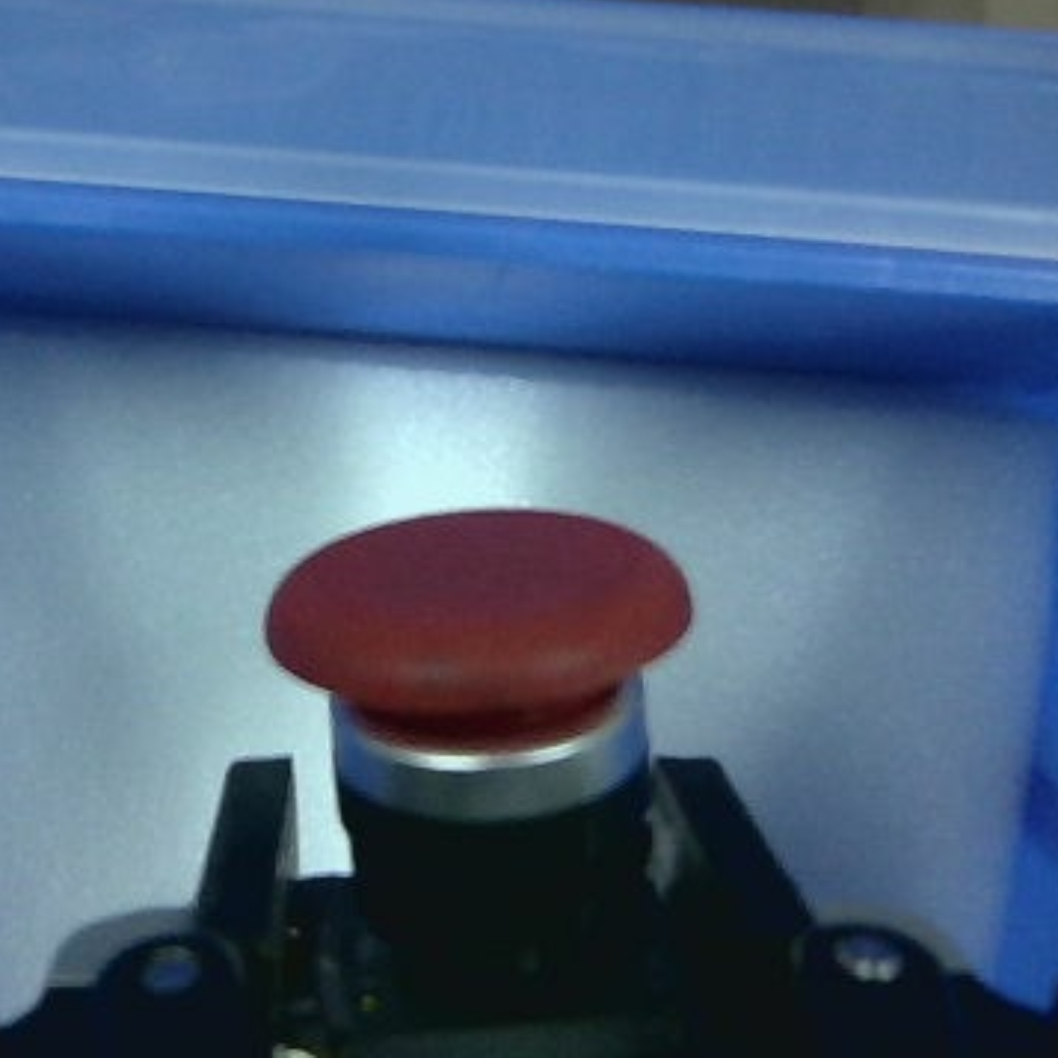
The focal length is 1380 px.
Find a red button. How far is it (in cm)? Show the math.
Location: (496, 626)
Edges: (268, 626), (686, 626)
Span in the image = 686 - 268 = 418 px
Physical span: about 4.1 cm
Distance from the camera = focal length * physical span / span in the image = 1380 * 4.1 / 418 = 13.5 cm
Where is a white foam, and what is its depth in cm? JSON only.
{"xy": [81, 502], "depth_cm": 19.8}
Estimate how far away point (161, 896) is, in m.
0.208
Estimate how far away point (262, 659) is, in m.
0.202
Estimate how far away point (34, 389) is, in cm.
19.5
